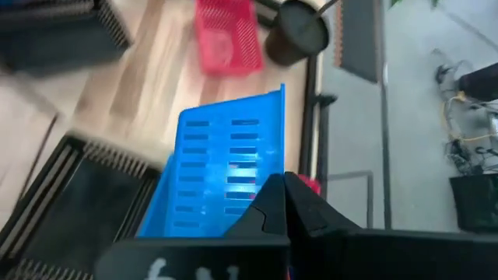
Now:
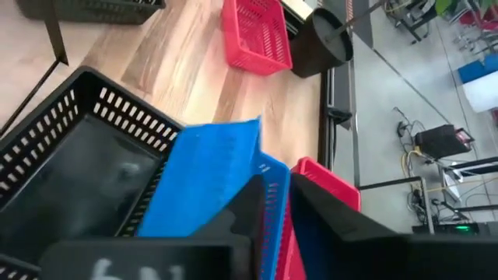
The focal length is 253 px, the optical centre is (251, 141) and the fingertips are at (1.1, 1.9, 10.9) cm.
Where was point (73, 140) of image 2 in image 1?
[75, 179]
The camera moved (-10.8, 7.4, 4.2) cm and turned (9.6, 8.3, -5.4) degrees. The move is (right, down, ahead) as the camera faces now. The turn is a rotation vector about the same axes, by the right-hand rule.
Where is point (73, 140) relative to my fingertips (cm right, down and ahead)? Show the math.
Same point in image 1: (75, 179)
Lens distortion: small
With the camera's turn undone = (75, 179) rotated by (-9.6, -8.3, 5.4) degrees = (0, 210)
Disparity in x = 0 - 73 = -73 px
Pixels from centre = 0 - 251 = -251 px
Depth = (focal length * move right - pixels from centre * move ahead) / disparity = (253 * (-10.8) - (-251) * 4.2) / (-73) = (-2732.4 - (-1054.2)) / (-73) = -1678.2 / (-73) = 23.0 cm
Right of the camera ~ -16.4 cm
Down from the camera ~ -0.1 cm
Offset = (right, down, depth) - fingertips = (-16.4, -0.1, 23.0) - (1.1, 1.9, 10.9) = (-17.5, -2.0, 12.1) cm
Would closing now pinch that exact spot? no
